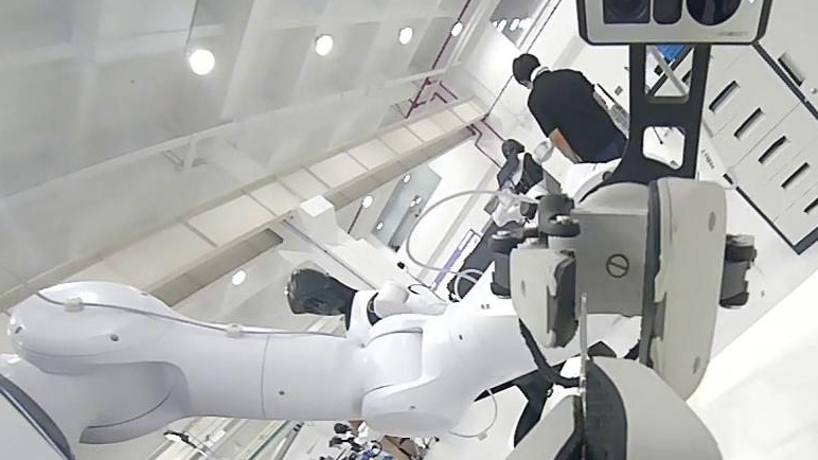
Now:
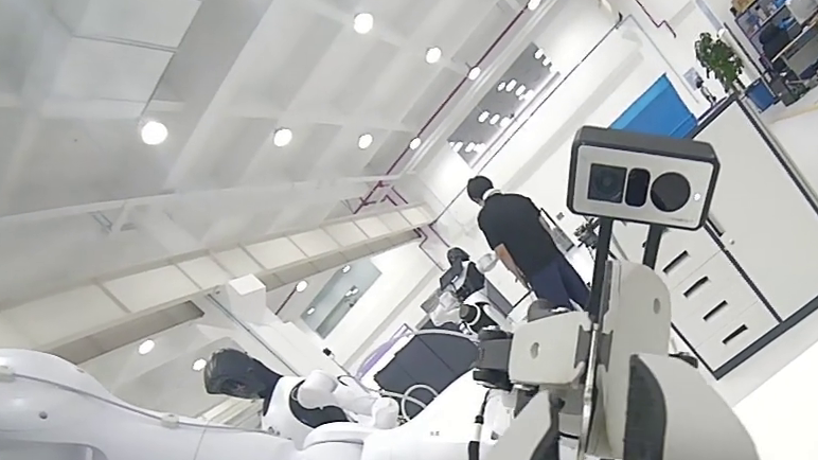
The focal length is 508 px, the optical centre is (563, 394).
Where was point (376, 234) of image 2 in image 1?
[430, 137]
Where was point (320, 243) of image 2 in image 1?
[378, 154]
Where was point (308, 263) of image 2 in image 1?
[370, 176]
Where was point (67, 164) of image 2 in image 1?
[128, 109]
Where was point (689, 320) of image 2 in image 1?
[765, 190]
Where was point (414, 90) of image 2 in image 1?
out of view
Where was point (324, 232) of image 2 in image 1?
[380, 142]
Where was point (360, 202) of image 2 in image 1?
[410, 105]
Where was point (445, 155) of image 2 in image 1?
[489, 37]
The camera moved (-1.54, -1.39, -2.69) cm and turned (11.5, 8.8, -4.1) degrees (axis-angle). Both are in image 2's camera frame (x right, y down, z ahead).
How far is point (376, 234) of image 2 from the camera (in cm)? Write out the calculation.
Match in image 1: (430, 137)
Lens distortion: small
Corrected for the turn = (430, 137) rotated by (-11.5, -8.8, 4.1) degrees = (372, 235)
Parallax in x = 372 - 376 = -4 px, too small to triangulate
Estimated depth ~ 619.4 cm
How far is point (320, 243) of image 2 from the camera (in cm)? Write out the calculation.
Match in image 1: (378, 154)
Lens distortion: small
Corrected for the turn = (378, 154) rotated by (-11.5, -8.8, 4.1) degrees = (316, 243)
Parallax in x = 316 - 320 = -4 px, too small to triangulate
Estimated depth ~ 592.9 cm
